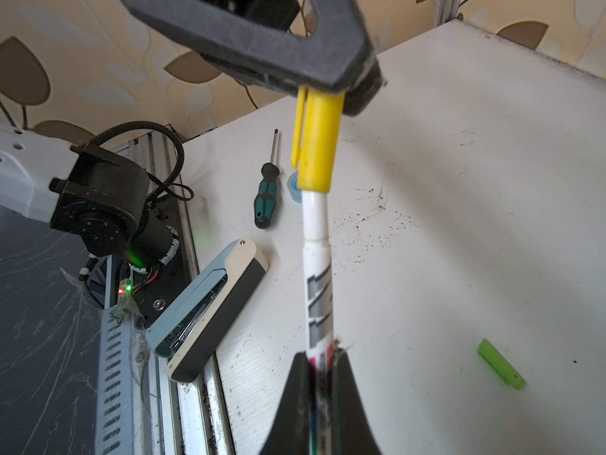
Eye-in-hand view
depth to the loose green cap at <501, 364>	22.7 centimetres
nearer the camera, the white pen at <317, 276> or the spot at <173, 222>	the white pen at <317, 276>
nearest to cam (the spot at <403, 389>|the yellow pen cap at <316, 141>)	the yellow pen cap at <316, 141>
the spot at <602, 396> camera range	20.6 centimetres
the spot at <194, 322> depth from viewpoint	29.1 centimetres
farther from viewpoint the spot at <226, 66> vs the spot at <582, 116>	the spot at <582, 116>
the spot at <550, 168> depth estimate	32.6 centimetres
